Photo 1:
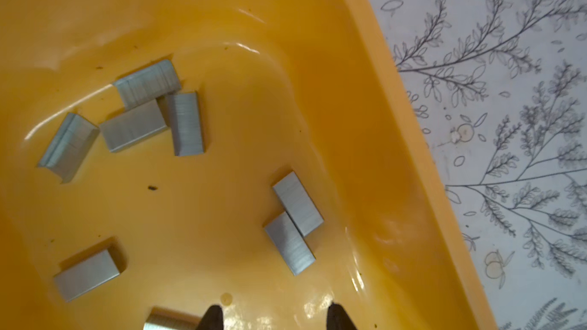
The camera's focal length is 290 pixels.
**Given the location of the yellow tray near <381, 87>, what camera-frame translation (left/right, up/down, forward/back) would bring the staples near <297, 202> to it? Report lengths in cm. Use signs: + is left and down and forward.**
[-1.7, -3.6, -5.9]

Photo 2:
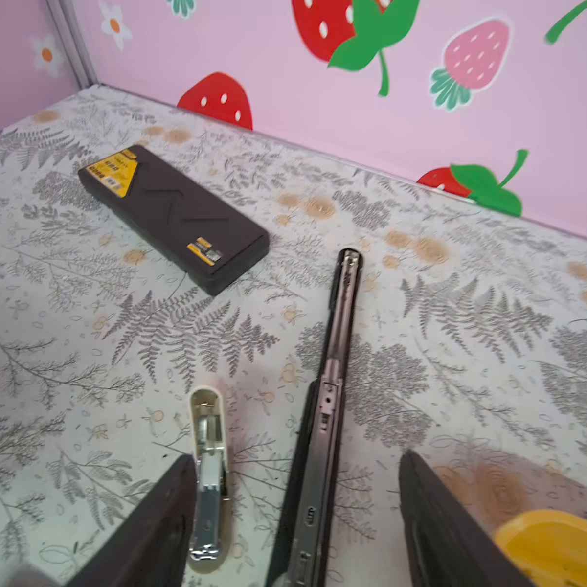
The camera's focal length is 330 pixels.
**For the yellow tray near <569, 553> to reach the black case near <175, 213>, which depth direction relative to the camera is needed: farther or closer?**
farther

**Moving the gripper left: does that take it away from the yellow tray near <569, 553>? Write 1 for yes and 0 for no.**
1

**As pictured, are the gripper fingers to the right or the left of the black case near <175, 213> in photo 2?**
right

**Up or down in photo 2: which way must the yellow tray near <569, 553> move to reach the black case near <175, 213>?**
up

